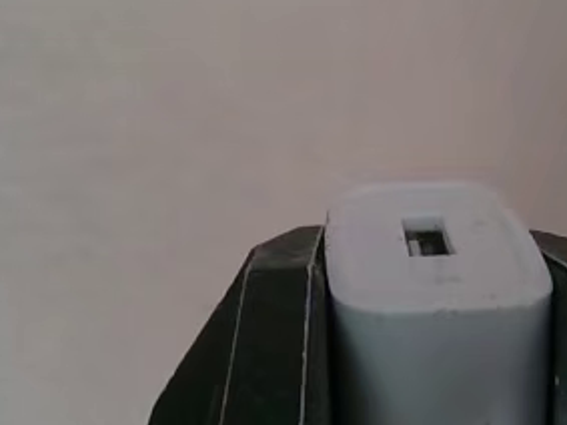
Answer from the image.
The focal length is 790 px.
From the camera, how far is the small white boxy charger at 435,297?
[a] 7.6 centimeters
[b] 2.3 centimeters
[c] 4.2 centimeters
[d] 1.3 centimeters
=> [a] 7.6 centimeters
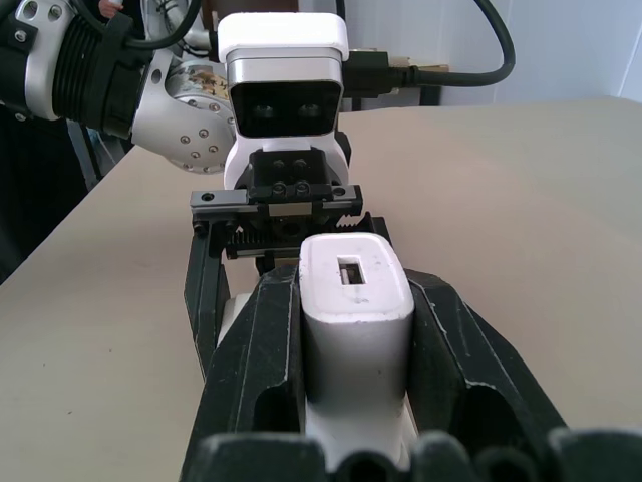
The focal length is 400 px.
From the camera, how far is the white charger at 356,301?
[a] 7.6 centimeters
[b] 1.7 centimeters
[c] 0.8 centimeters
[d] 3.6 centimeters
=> [a] 7.6 centimeters
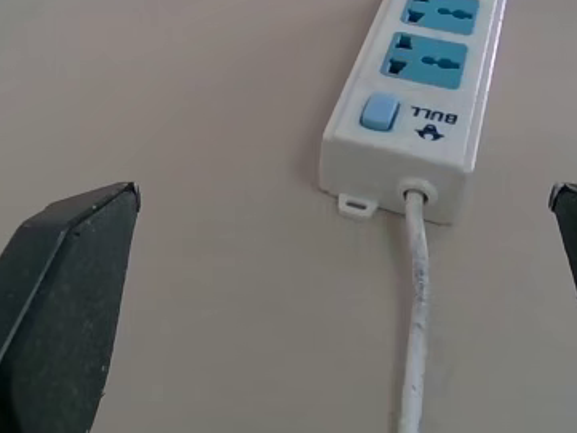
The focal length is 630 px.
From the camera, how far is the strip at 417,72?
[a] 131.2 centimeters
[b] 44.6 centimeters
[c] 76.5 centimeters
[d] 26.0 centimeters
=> [d] 26.0 centimeters
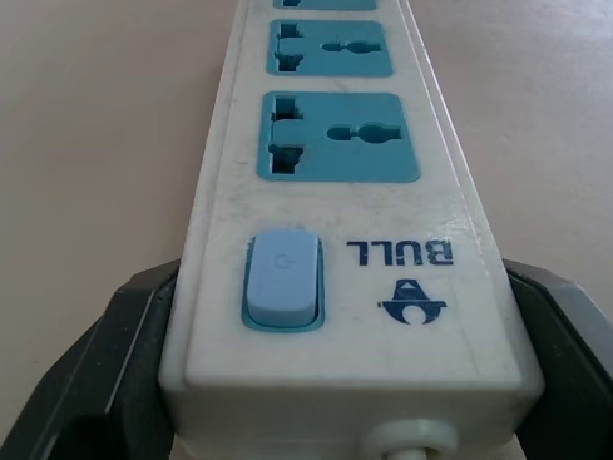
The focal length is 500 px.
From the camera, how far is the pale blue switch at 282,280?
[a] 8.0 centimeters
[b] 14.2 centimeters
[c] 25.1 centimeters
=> [a] 8.0 centimeters
